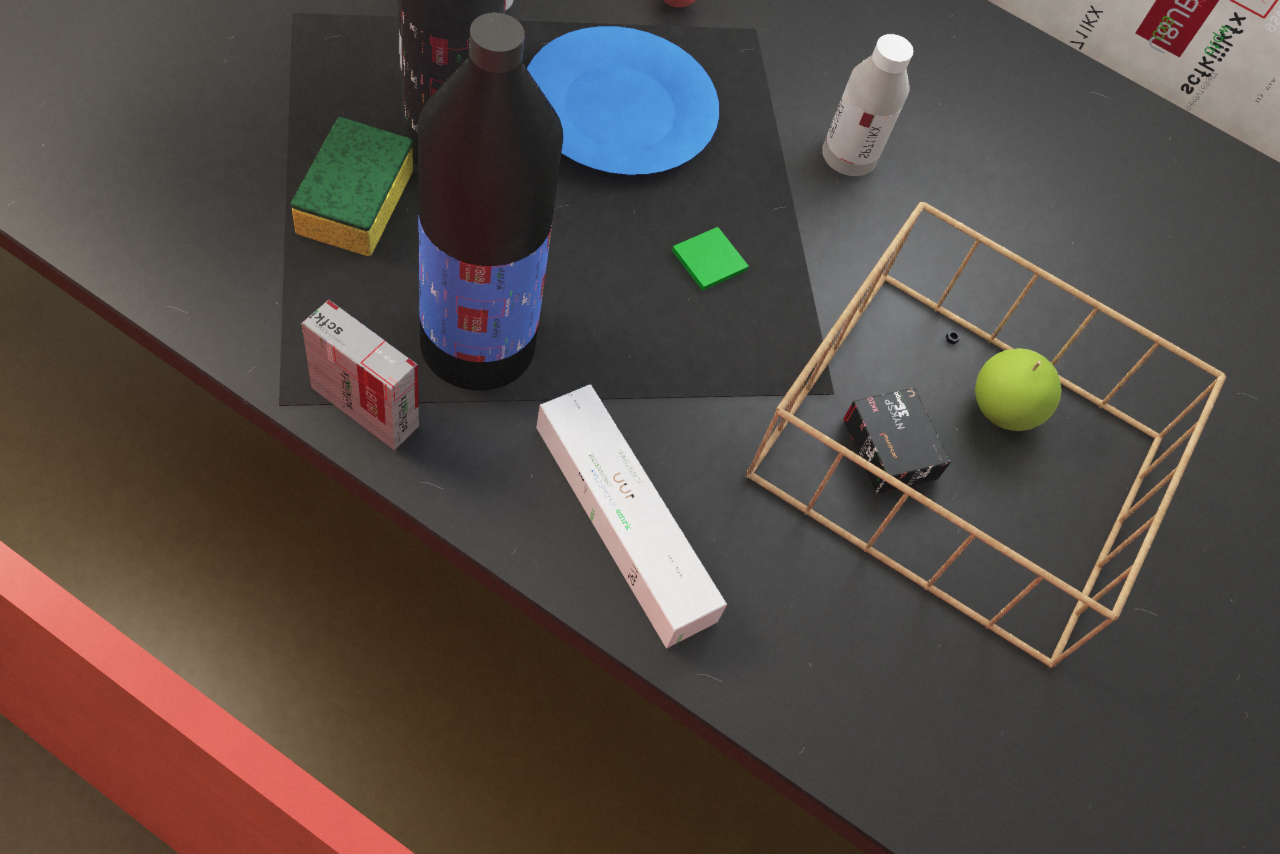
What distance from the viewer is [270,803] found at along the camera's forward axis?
0.60 meters

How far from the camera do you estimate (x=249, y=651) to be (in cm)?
158.1

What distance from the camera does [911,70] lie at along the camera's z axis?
1.18 meters

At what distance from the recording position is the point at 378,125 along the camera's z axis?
1049mm

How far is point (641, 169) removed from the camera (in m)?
1.05

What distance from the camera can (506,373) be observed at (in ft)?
3.04

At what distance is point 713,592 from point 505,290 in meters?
0.25

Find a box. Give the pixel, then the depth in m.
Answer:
(362, 374), 0.840 m

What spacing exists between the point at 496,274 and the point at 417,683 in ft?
2.98

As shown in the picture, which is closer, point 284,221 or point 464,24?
point 464,24

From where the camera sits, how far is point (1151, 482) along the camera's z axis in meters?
0.99

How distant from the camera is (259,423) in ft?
3.01

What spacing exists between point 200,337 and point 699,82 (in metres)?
0.48

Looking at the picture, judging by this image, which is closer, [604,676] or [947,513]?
[947,513]

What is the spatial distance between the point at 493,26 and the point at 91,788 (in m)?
1.16

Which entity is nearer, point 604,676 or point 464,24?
point 464,24

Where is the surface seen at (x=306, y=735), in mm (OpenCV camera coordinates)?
(-411, 380, 1540)

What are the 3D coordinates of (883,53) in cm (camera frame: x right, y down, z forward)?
(19.5, -29.9, 99.9)
